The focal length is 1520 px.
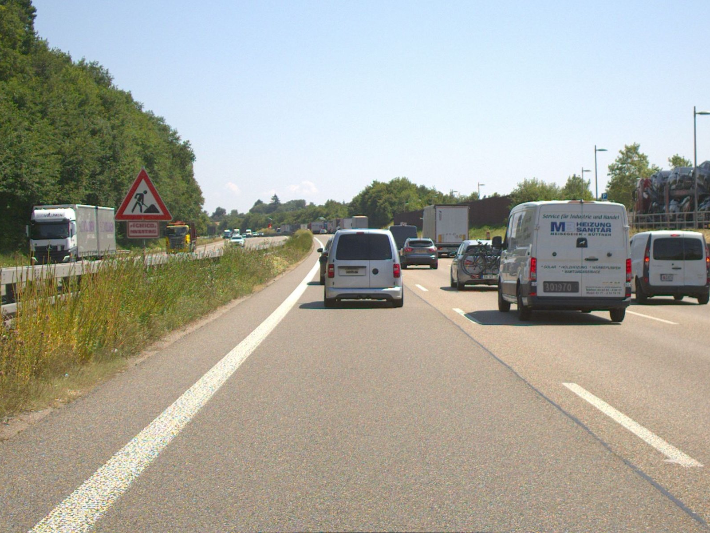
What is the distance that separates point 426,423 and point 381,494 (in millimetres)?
3543

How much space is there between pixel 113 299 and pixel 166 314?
324 cm

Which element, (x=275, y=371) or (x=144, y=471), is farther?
(x=275, y=371)

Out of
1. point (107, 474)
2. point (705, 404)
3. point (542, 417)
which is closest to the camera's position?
point (107, 474)

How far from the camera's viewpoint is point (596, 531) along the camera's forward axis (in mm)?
8082

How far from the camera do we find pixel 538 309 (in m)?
28.1

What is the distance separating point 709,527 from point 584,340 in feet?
51.1

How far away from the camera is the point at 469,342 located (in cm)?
2278

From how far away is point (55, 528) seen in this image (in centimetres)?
806

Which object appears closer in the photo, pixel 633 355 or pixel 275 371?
pixel 275 371

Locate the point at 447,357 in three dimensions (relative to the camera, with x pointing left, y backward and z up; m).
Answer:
(-1.20, -19.81, -1.18)

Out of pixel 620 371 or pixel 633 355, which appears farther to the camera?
pixel 633 355

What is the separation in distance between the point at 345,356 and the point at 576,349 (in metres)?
3.59

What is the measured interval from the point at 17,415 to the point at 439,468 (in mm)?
4444

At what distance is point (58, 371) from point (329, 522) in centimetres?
847

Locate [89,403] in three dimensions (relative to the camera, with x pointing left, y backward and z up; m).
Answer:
(2.48, -14.24, -1.27)

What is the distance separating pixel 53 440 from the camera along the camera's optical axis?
1159 cm

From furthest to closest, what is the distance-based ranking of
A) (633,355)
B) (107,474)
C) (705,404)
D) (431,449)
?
(633,355) → (705,404) → (431,449) → (107,474)

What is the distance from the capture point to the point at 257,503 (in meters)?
8.93

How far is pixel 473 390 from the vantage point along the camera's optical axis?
51.2 ft

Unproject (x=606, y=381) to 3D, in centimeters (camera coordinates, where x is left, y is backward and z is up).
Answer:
(-280, -1690, -127)

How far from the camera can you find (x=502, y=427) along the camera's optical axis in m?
12.6

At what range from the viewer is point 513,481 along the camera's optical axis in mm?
9778
